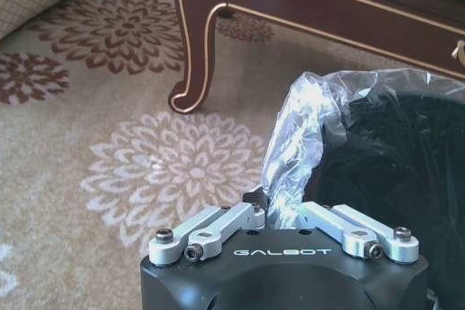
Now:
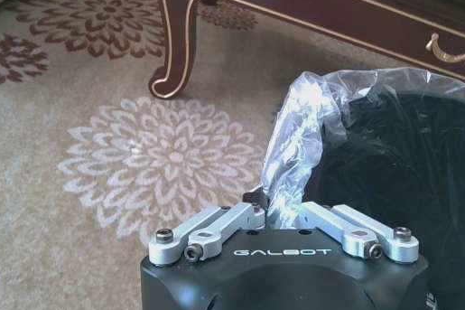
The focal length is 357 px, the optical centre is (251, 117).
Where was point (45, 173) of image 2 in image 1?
[68, 192]
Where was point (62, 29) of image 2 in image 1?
[83, 46]
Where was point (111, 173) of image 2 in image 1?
[133, 190]
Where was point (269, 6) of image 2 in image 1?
[289, 18]
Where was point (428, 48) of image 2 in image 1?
[454, 55]
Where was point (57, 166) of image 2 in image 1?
[79, 184]
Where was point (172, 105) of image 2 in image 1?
[191, 119]
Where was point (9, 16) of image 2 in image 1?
[32, 36]
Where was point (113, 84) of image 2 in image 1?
[133, 100]
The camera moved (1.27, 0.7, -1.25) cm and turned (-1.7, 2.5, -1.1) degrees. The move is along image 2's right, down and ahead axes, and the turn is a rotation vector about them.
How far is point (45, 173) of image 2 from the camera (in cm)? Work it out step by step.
In image 1: (68, 192)
Lens distortion: small
Without the rotation = (68, 192) rotated by (1.7, -2.5, 1.1) degrees = (48, 179)
Shift in y = 179 - 173 = 6 px, too small to triangulate
Depth by eye ≈ 64.8 cm
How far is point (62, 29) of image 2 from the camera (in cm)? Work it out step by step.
In image 1: (83, 46)
Lens distortion: small
Without the rotation = (83, 46) rotated by (1.7, -2.5, 1.1) degrees = (64, 30)
Shift in x = 64 - 62 = 2 px, too small to triangulate
Depth by eye ≈ 100.2 cm
